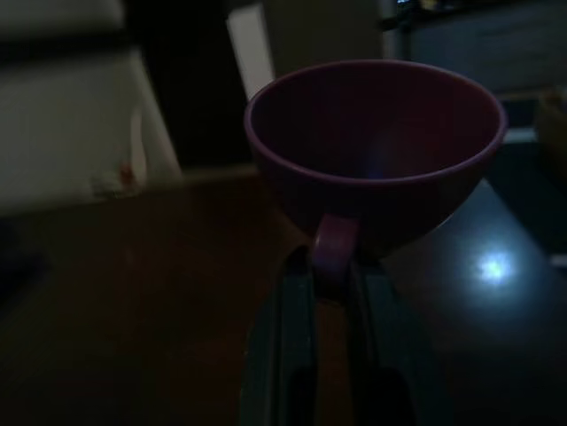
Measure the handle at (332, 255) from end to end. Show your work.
True size: about 2.3 cm
Endpoints: (324, 297), (340, 217)
Apparent size = sqrt((340 - 324)^2 + (297 - 217)^2) = 82 px
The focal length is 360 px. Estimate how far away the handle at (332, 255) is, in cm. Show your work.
Depth = focal length * true size / apparent size = 360 * 2.3 / 82 = 10.1 cm
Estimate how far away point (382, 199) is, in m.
0.10
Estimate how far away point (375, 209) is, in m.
0.10
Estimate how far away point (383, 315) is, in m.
0.08
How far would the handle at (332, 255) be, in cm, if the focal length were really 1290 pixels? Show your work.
Depth = focal length * true size / apparent size = 1290 * 2.3 / 82 = 36.2 cm
